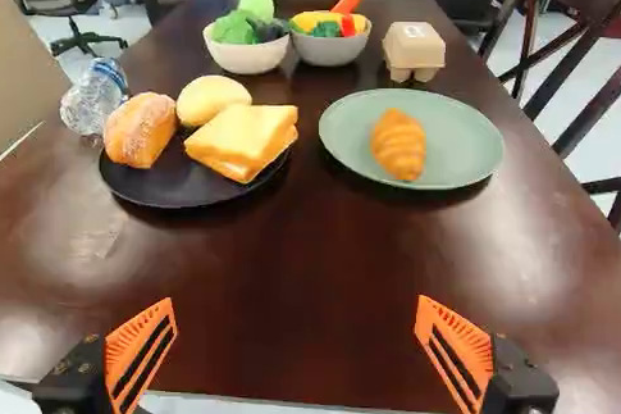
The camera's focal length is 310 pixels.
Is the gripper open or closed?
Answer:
Open
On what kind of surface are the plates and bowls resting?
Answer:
A dark brown, glossy table
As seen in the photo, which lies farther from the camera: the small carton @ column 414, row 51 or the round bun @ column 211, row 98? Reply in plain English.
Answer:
Of the small carton @ column 414, row 51 and the round bun @ column 211, row 98, the one sitting further away is the small carton.
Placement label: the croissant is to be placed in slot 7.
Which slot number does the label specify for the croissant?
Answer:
The label specifies slot 7.
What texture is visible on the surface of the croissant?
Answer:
Curved ridges
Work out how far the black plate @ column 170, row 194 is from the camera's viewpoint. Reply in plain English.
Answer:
The photo places the black plate @ column 170, row 194 at a depth of 370 mm.
